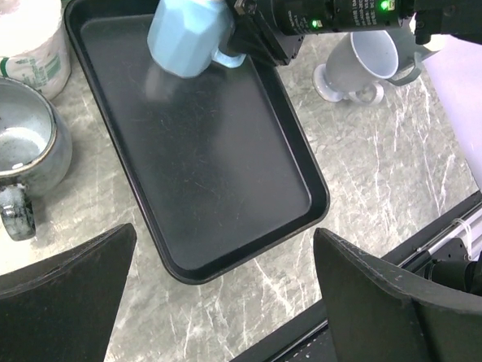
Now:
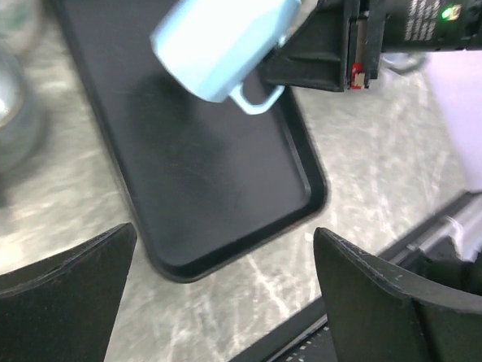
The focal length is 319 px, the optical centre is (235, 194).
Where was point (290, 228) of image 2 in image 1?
[293, 233]
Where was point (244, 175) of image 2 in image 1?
[249, 187]
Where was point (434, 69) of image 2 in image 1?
[438, 75]
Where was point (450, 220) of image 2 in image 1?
[460, 221]
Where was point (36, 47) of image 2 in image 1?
[67, 88]
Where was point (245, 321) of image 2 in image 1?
[252, 320]
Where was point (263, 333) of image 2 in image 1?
[270, 330]
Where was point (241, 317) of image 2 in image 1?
[249, 316]
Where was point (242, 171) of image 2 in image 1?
[247, 183]
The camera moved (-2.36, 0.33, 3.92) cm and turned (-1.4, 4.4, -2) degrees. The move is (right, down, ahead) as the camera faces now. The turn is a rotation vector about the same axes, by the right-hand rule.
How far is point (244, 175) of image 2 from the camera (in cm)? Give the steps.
Match in image 1: (249, 187)
Lens distortion: small
Without the rotation = (249, 187) rotated by (1.4, -4.4, 2) degrees = (225, 179)
Shift in x = 225 - 244 = -19 px
Pixels from centre = 225 - 235 = -10 px
Depth = (focal length * move right - pixels from centre * move ahead) / shift = (319 * (-2.36) - (-10) * 3.92) / (-19) = (-752.84 - (-39.2)) / (-19) = -713.64 / (-19) = 37.6 cm
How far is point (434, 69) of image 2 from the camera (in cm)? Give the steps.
Match in image 1: (438, 75)
Lens distortion: small
Without the rotation = (438, 75) rotated by (1.4, -4.4, 2) degrees = (411, 78)
Shift in x = 411 - 434 = -23 px
Pixels from centre = 411 - 235 = 176 px
Depth = (focal length * move right - pixels from centre * move ahead) / shift = (319 * (-2.36) - 176 * 3.92) / (-23) = (-752.84 - 689.92) / (-23) = -1442.76 / (-23) = 62.7 cm
